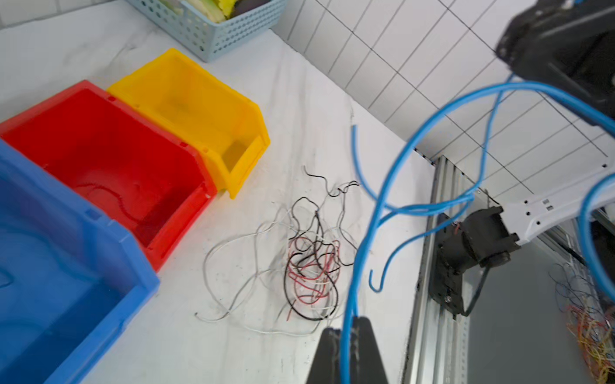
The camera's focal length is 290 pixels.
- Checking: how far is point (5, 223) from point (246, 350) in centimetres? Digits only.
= 27.0
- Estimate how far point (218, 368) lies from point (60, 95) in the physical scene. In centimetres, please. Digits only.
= 31.6
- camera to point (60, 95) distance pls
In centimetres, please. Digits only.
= 31.9
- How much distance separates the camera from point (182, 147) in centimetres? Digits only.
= 34.8
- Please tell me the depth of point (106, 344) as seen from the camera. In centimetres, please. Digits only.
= 29.4
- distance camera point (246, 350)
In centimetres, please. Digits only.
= 36.0
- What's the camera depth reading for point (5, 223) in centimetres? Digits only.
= 31.3
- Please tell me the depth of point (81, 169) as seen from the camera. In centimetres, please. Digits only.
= 36.5
